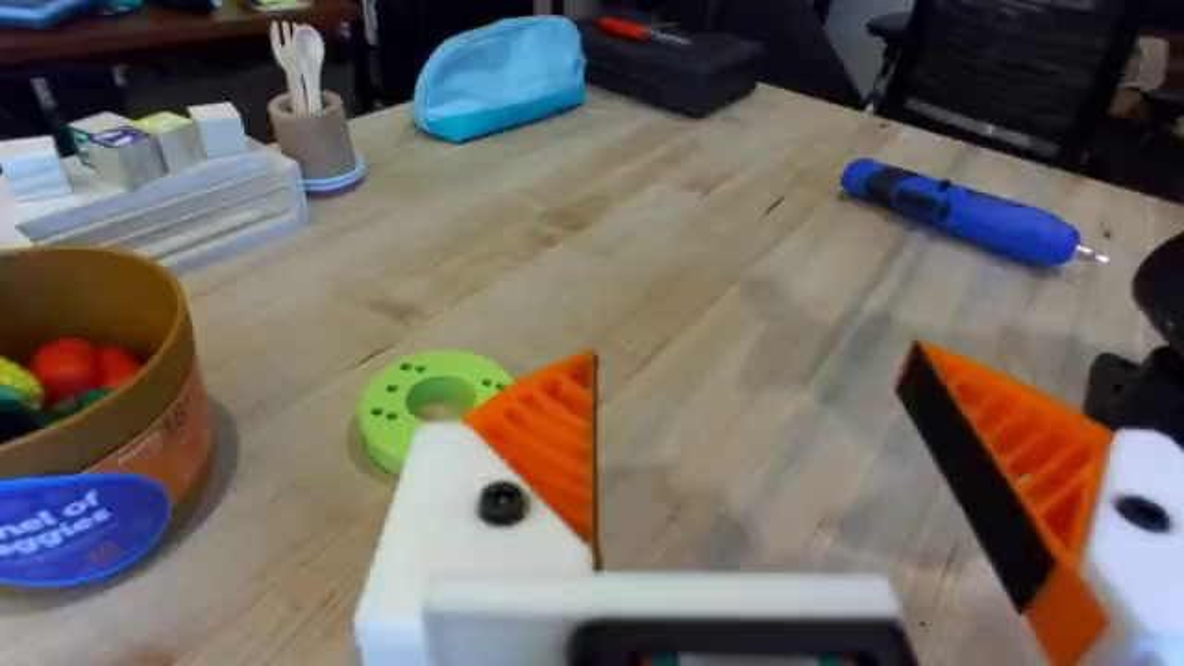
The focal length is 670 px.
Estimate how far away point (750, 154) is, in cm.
73.2
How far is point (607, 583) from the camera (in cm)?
10.4
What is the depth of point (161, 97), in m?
2.218
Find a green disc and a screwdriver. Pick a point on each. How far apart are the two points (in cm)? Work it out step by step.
Green disc: pixel (437, 382), depth ≈ 38.8 cm
Screwdriver: pixel (1001, 224), depth ≈ 57.9 cm
Gap in the image plane ≈ 45.9 cm
Depth gap = 57.9 − 38.8 = 19.1 cm
Straight-line distance = √(gap in the image plane² + depth gap²) = √(45.9² + 19.1²) = 49.7 cm
